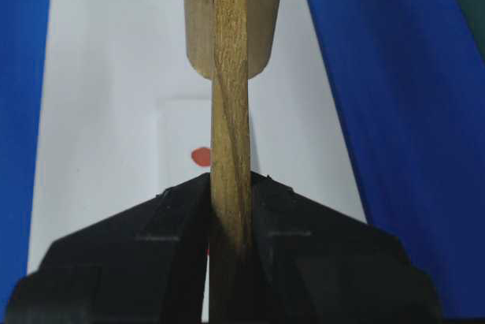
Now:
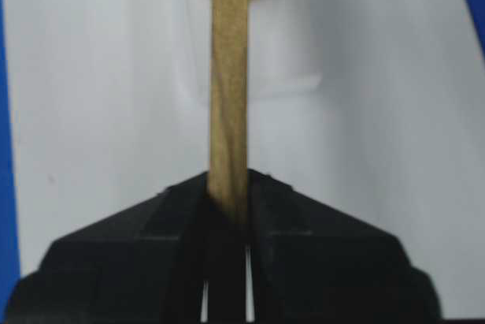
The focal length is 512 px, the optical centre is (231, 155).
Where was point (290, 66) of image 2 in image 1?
out of view
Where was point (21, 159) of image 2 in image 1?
out of view
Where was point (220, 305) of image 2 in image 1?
on the gripper
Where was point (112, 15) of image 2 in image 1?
out of view
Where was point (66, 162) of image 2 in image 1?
out of view
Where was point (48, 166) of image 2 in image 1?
out of view
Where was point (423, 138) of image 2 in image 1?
out of view
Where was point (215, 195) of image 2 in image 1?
moved
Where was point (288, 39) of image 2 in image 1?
out of view
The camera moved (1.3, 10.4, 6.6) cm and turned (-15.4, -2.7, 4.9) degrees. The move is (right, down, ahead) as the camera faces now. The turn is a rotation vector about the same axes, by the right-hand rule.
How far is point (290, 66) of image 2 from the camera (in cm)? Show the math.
Match in image 1: out of view, so can't triangulate
Estimated depth ≈ 23.5 cm
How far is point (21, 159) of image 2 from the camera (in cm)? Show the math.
Match in image 1: out of view, so can't triangulate
Estimated depth ≈ 22.9 cm
